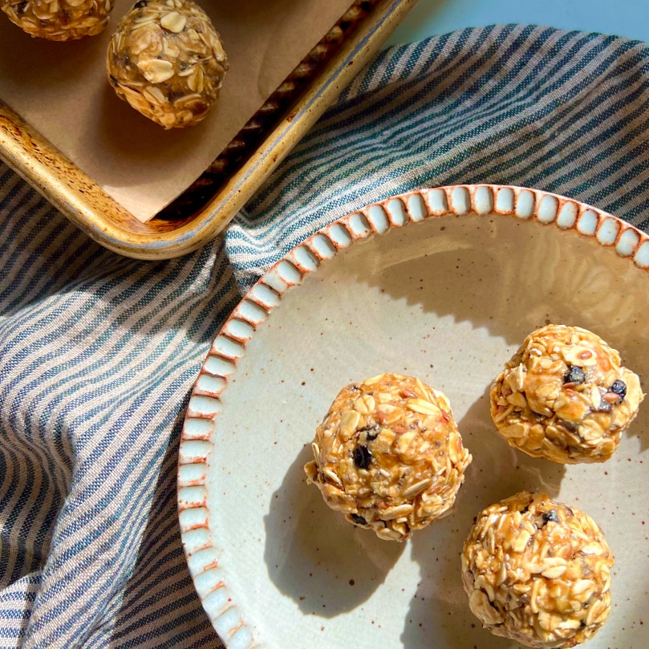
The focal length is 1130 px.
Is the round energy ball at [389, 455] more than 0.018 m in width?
yes
